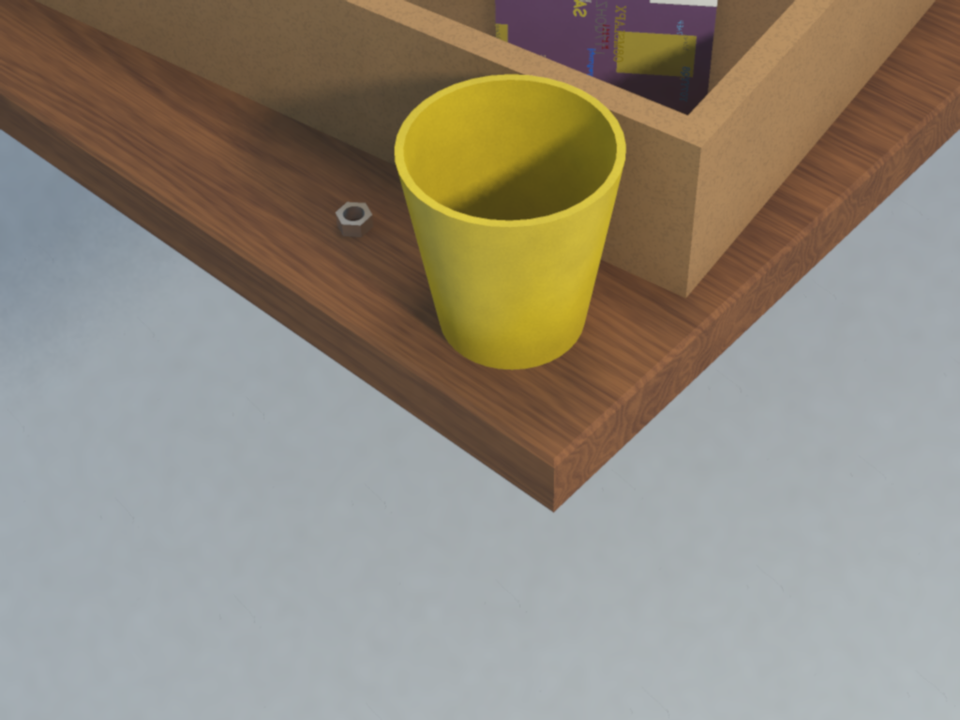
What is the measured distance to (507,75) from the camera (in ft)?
1.899

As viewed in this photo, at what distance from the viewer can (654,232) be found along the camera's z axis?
1.986ft

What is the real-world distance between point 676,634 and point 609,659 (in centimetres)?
6.1

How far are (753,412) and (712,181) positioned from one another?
3.099 ft

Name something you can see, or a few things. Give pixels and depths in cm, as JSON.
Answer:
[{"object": "cup", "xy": [511, 174], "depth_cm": 60.3}]

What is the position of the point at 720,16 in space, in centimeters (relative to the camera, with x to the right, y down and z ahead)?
(10.8, -15.4, 73.1)

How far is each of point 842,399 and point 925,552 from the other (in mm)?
180

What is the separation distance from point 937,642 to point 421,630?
0.427m

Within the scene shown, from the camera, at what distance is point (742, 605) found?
136.9cm

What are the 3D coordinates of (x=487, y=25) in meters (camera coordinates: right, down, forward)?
(0.004, -0.150, 0.730)

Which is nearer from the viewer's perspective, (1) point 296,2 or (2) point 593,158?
(2) point 593,158

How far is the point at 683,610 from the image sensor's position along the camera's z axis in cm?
136.7

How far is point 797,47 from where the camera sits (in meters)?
0.604

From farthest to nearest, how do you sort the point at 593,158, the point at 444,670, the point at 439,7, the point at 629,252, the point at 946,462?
the point at 946,462, the point at 444,670, the point at 439,7, the point at 629,252, the point at 593,158

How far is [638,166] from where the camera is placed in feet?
1.927

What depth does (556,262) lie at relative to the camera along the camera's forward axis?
1.799 feet

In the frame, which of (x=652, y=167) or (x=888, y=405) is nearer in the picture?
(x=652, y=167)

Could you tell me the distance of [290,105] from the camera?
690 millimetres
